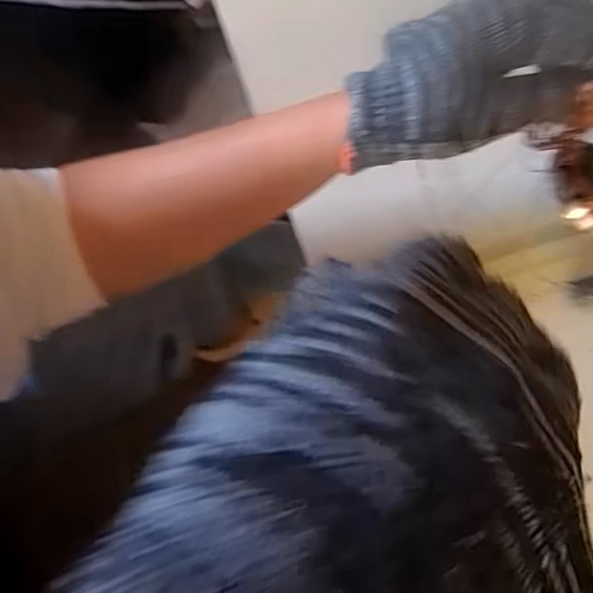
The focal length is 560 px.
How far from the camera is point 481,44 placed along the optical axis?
0.227m

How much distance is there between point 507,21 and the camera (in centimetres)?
22.1

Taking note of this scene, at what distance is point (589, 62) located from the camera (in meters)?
0.226

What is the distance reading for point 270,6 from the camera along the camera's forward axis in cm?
73.8

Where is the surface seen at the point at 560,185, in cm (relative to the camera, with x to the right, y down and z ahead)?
(17.8, -7.5, 34.5)

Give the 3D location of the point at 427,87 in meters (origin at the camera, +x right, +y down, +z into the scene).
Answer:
(0.062, -0.099, 0.242)

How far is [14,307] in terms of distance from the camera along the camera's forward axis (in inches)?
13.22

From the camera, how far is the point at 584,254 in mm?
378

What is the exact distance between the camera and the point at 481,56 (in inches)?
9.03

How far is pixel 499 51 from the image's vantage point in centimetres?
22.7

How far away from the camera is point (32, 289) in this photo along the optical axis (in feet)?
1.113
